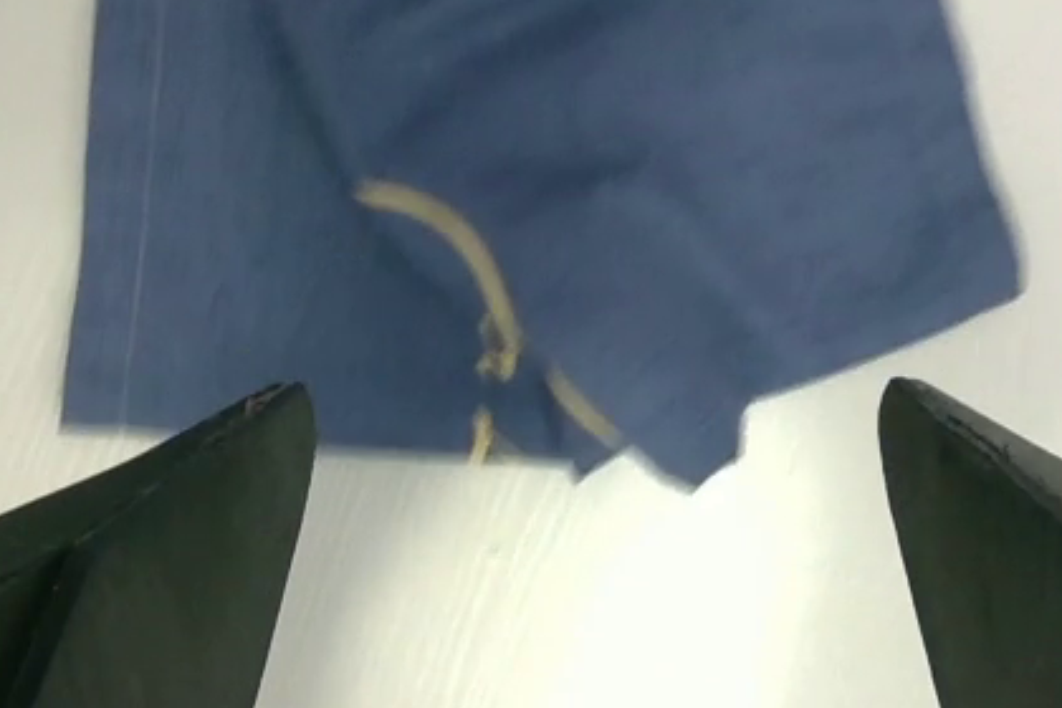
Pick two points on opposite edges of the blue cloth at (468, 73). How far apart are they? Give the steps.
Physical span ≈ 31.3 cm
Edges: (97, 73), (959, 73)
Span in pixels = 959 − 97 = 862 px
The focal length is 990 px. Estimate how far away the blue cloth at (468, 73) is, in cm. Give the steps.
Distance = focal length × physical span / span in pixels = 990 × 31.3 / 862 = 35.9 cm
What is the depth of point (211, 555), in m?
0.110
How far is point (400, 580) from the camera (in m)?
0.355
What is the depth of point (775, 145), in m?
0.372
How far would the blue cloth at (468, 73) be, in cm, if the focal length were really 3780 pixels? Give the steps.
Distance = focal length × physical span / span in pixels = 3780 × 31.3 / 862 = 137.3 cm
